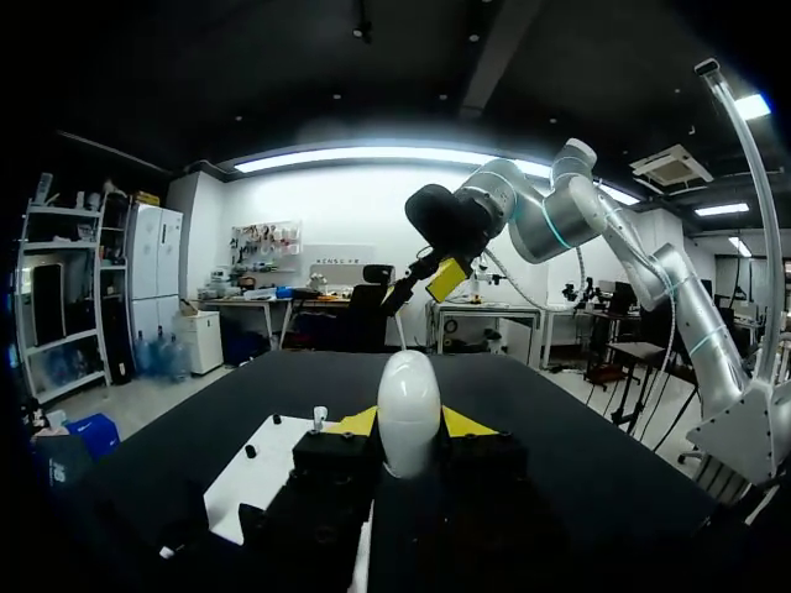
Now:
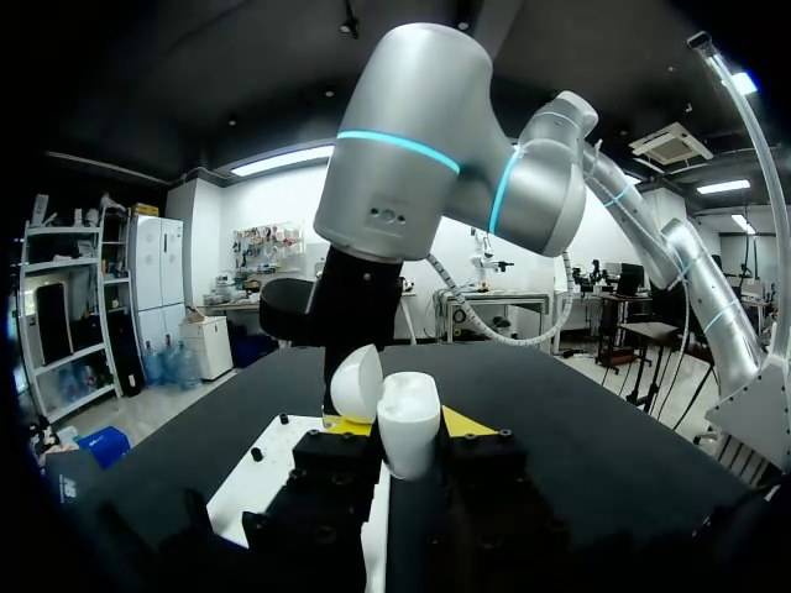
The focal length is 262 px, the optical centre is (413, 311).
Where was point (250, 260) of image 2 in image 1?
[246, 257]
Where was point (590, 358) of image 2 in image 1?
[578, 374]
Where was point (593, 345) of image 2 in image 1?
[583, 361]
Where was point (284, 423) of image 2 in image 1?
[277, 423]
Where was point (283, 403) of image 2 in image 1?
[278, 403]
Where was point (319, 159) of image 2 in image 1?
[323, 162]
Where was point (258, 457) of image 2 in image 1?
[252, 455]
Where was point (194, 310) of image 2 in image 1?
[188, 303]
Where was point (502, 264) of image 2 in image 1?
[496, 277]
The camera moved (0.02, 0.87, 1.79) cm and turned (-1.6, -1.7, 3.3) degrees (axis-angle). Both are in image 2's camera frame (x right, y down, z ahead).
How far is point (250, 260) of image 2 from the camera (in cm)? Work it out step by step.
Same point in image 1: (246, 257)
Lens distortion: too large to triangulate
Depth by eye ≈ 297.0 cm
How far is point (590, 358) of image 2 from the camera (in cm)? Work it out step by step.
Same point in image 1: (578, 374)
Lens distortion: too large to triangulate
Depth by eye ≈ 246.0 cm
